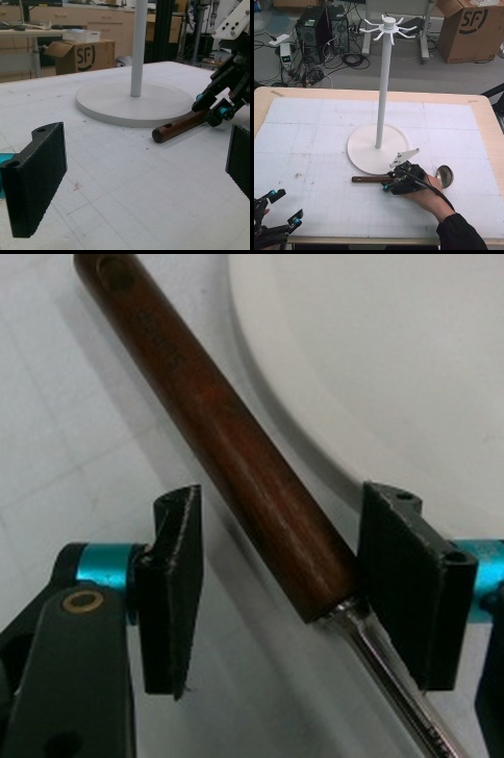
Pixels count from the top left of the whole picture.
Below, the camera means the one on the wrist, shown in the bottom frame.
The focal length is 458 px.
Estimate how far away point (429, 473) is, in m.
0.102
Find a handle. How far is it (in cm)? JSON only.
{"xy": [231, 433], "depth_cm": 10.3}
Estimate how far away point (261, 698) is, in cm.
10.0
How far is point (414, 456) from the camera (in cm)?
10.3
